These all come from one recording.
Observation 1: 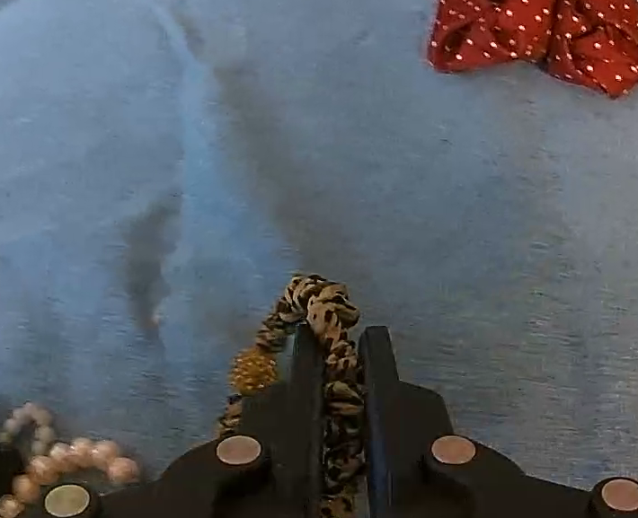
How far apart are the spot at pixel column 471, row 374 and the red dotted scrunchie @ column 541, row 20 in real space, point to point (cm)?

12.8 cm.

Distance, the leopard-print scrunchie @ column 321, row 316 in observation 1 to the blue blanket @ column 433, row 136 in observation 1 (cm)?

9.9 cm.

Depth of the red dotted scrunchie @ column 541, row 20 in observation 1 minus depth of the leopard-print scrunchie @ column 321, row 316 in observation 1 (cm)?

5.0 cm.

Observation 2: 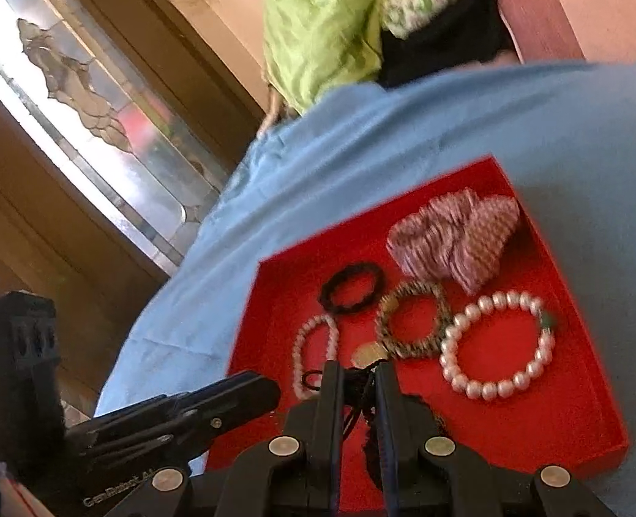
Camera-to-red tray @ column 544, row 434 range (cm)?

14.2 cm.

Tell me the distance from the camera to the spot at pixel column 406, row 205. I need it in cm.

30.9 cm.

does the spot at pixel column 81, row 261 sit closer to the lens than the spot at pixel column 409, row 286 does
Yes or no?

No.

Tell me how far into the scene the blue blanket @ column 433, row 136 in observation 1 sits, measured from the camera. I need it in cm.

19.4 cm.

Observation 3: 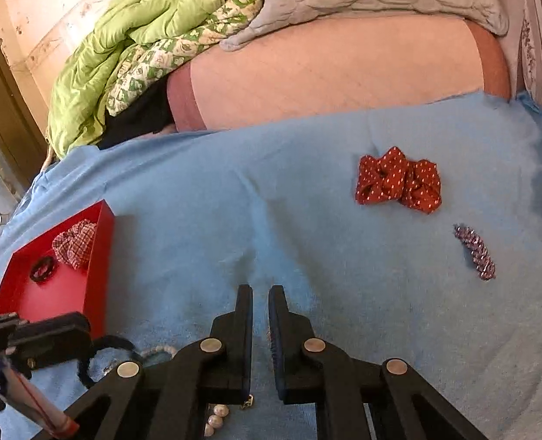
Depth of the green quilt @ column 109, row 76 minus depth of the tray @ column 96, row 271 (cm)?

31.3 cm.

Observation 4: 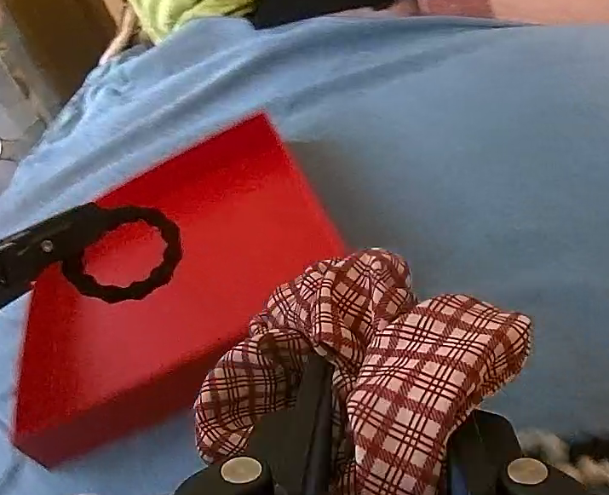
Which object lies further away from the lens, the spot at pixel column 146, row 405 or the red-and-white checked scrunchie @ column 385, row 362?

The spot at pixel column 146, row 405.

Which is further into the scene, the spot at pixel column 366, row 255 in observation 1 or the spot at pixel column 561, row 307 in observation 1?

The spot at pixel column 366, row 255 in observation 1.

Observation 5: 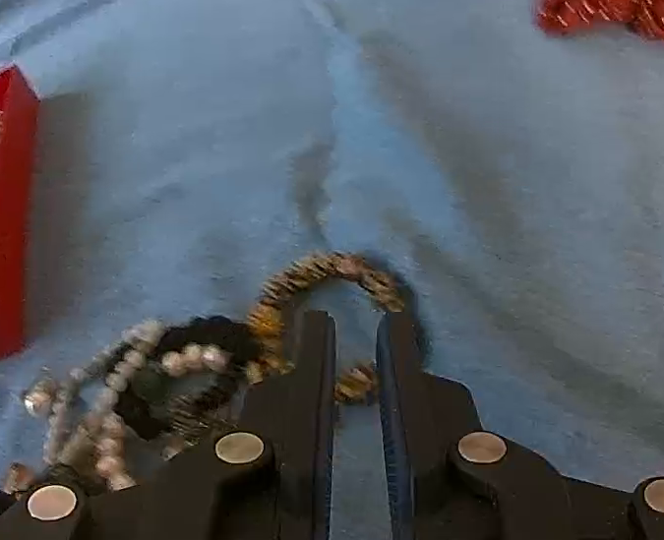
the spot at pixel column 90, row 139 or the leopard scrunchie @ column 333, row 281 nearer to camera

The leopard scrunchie @ column 333, row 281.

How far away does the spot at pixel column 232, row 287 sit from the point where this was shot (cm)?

24.0 cm.

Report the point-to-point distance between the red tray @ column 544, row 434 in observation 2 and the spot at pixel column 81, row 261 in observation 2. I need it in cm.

101.5 cm.

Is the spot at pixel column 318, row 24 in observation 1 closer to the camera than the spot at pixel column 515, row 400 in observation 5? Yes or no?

No.

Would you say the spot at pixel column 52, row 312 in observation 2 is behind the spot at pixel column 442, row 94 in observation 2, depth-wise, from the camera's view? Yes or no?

No.

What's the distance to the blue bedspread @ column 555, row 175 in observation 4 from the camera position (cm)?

30.6 cm.

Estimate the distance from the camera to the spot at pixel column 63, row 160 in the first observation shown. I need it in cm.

23.6 cm.

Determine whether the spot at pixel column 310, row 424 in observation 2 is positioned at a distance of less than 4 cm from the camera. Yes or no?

No.

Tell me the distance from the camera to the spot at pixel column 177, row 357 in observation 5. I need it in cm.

21.9 cm.

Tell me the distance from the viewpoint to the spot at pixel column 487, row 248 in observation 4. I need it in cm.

28.8 cm.

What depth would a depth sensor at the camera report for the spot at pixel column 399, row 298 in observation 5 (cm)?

20.8 cm.

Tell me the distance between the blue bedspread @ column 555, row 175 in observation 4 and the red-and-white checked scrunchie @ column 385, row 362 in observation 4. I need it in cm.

26.2 cm.

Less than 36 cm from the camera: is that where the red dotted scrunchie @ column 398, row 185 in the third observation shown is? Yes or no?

Yes.

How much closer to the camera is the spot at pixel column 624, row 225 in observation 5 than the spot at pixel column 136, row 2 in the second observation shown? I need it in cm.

68.0 cm.

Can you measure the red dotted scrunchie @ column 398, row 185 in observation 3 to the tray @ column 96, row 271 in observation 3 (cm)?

33.1 cm.

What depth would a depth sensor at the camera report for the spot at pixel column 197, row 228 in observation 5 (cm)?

26.7 cm.

